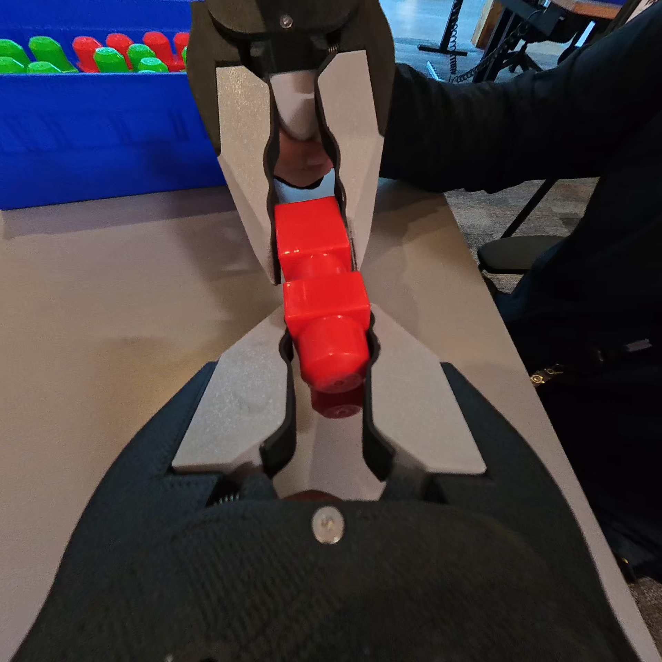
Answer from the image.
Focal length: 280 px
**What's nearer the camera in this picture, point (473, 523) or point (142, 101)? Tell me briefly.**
Pretty sure it's point (473, 523).

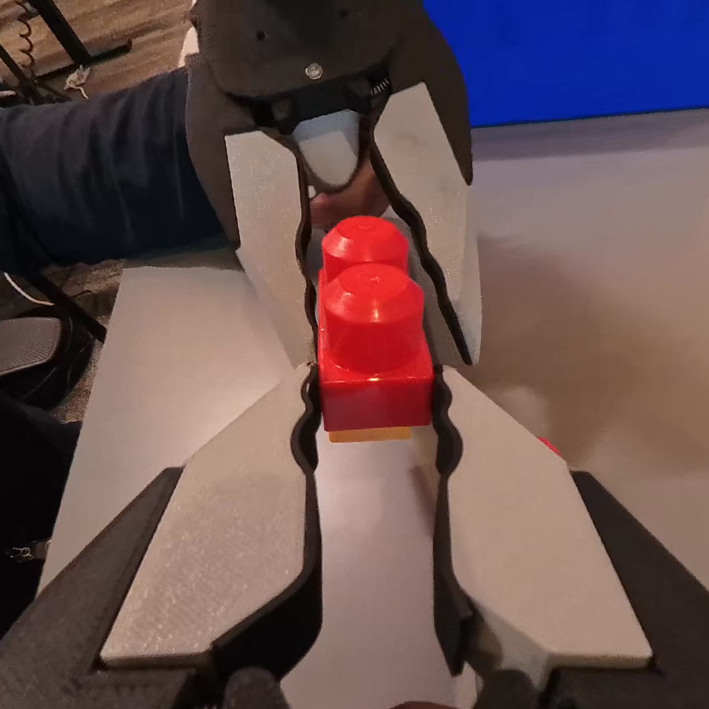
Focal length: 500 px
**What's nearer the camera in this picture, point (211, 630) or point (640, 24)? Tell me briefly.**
Pretty sure it's point (211, 630).

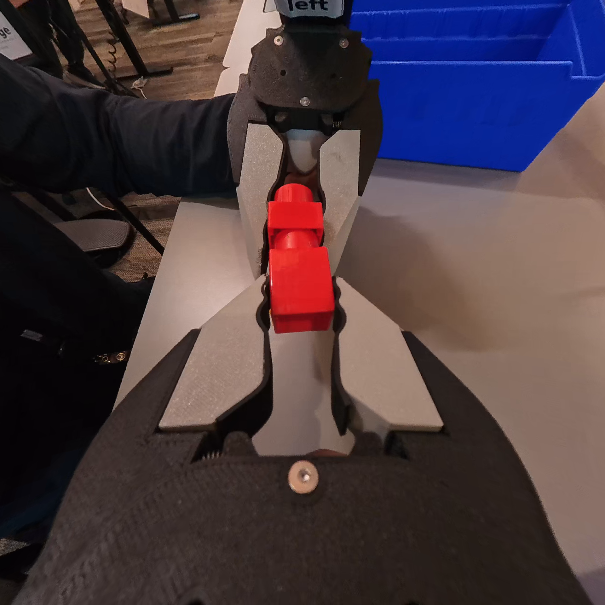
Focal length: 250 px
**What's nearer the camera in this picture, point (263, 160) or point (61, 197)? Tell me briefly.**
Pretty sure it's point (263, 160).

